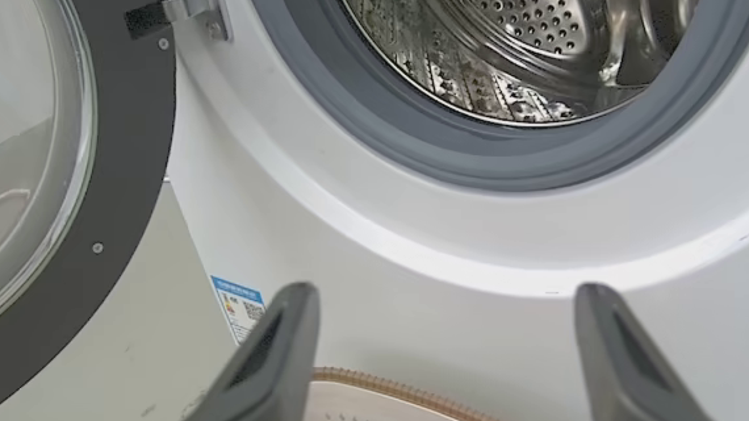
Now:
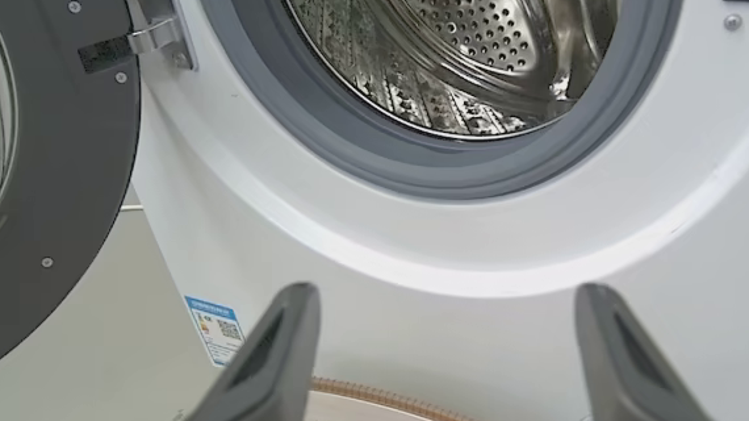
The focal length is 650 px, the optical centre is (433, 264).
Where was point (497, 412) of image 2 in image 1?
[534, 418]
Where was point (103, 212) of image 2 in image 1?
[129, 188]
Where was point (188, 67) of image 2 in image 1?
[223, 38]
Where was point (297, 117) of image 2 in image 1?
[336, 96]
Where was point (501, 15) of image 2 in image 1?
out of view
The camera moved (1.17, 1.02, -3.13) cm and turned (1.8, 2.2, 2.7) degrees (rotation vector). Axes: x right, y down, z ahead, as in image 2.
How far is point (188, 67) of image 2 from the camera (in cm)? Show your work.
Match in image 1: (223, 38)
Lens distortion: small
Without the rotation = (223, 38) rotated by (-1.8, -2.2, -2.7) degrees = (187, 68)
Parallax in x = 187 - 188 = -1 px, too small to triangulate
Depth ~ 52.7 cm
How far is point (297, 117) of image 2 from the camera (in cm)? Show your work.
Match in image 1: (336, 96)
Lens distortion: small
Without the rotation = (336, 96) rotated by (-1.8, -2.2, -2.7) degrees = (304, 122)
Parallax in x = 304 - 297 = 7 px, too small to triangulate
Depth ~ 52.0 cm
